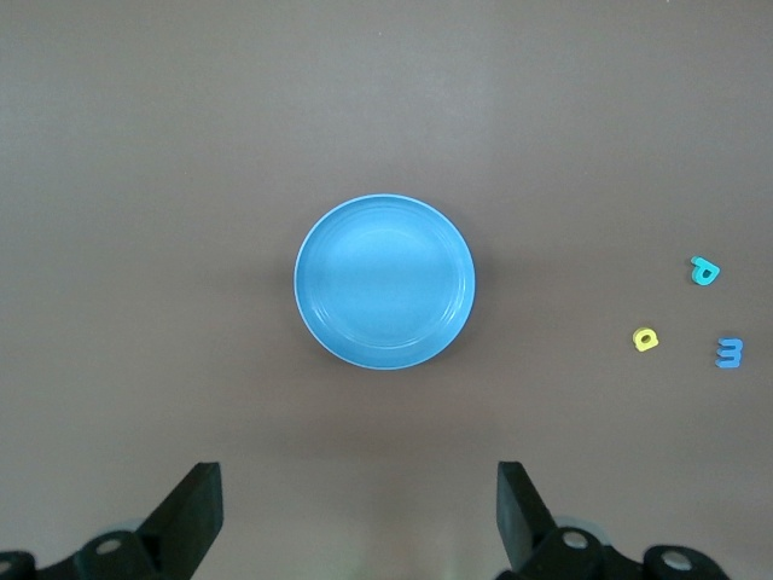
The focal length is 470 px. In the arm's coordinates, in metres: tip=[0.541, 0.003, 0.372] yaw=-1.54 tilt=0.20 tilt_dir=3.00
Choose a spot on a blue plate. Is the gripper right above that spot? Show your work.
Blue plate: pixel (384, 272)
Spot straight below the gripper: (391, 256)
Error right in the picture ≈ -0.009 m
Error up in the picture ≈ -0.018 m
Picture right, in the arm's axes = (cos(yaw), sin(yaw)) = (cos(-1.54), sin(-1.54)) = (0.031, -1.000)
Picture up, in the arm's axes = (-sin(yaw), cos(yaw)) = (1.000, 0.031)
Move = error right * picture right + error up * picture up = -0.009 * (0.031, -1.000) + (-0.018) * (1.000, 0.031) = (-0.018, 0.008) m
Goal = tip + move = (0.541, 0.003) + (-0.018, 0.008) = (0.523, 0.011) m
Distance to move = sqrt((-0.018)^2 + 0.008^2) = 0.01970 m
Lined up (within 0.02 m)? 0.01970 < 0.02, so yes
